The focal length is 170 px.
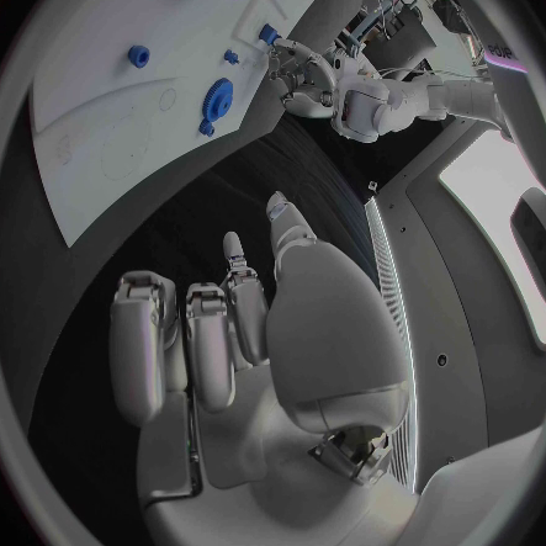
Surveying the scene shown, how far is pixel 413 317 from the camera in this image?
54.22 inches

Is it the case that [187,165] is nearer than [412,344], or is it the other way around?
[187,165]

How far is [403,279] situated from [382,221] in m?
0.970

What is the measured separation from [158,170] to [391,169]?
3.237 metres

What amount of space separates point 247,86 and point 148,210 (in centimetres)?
26.4

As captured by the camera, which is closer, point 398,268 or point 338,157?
point 398,268

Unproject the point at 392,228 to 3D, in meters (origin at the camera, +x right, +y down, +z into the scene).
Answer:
(1.765, -0.517, 2.041)

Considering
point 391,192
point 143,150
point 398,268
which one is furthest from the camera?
point 391,192

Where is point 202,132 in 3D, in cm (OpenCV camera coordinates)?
(-11.5, -18.1, 21.9)

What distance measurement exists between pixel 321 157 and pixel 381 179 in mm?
1271

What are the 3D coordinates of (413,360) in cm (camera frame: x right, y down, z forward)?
(139.0, 71.4, 121.4)

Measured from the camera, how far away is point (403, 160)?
6.640ft

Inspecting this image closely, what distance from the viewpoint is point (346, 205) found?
2.035 meters

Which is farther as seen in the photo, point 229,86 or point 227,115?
point 227,115

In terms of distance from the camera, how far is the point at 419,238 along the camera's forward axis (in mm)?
1574

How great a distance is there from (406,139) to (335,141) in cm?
120.4

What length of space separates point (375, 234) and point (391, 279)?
77.0 centimetres

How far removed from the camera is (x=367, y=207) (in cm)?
269.8

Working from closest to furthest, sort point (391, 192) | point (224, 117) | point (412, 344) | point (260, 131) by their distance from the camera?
point (224, 117) < point (260, 131) < point (412, 344) < point (391, 192)

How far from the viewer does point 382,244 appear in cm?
213.9

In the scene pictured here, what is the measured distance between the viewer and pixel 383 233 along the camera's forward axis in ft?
7.116

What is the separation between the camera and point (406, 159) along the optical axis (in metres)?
1.994

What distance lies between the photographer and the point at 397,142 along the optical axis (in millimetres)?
1860
